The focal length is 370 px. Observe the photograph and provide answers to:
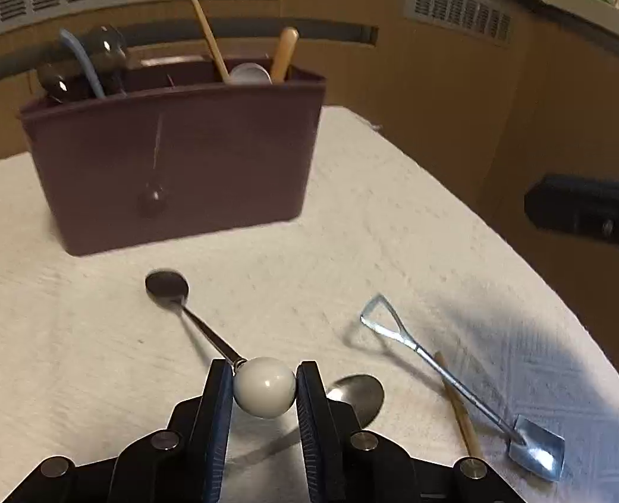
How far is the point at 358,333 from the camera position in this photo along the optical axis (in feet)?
0.67

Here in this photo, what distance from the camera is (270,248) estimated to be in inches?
9.67

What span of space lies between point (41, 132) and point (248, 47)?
0.31 meters

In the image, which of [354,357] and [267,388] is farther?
[354,357]

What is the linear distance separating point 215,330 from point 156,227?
8.6cm

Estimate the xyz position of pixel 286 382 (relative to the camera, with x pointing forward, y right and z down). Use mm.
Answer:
(119, -7, 44)

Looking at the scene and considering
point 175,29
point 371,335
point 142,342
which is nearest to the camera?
point 142,342

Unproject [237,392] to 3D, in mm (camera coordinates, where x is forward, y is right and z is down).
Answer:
(117, -24, 48)

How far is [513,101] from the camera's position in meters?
0.67

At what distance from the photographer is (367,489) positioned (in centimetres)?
6.6

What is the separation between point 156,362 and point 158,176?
0.11 metres

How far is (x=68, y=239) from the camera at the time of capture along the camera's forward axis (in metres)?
0.20

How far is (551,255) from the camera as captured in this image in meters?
0.69

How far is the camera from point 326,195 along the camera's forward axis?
30.4 cm

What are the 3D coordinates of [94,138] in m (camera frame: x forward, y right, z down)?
(0.167, -0.114, -0.064)

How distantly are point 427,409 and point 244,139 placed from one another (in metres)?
0.18

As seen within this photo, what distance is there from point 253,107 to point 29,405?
204mm

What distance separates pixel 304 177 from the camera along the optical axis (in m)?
0.25

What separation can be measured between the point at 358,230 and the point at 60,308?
0.21 meters

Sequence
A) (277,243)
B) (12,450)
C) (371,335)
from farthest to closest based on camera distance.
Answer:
(277,243), (371,335), (12,450)

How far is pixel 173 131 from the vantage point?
0.19 metres

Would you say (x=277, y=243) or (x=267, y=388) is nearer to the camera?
(x=267, y=388)

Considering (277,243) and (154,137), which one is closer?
(154,137)
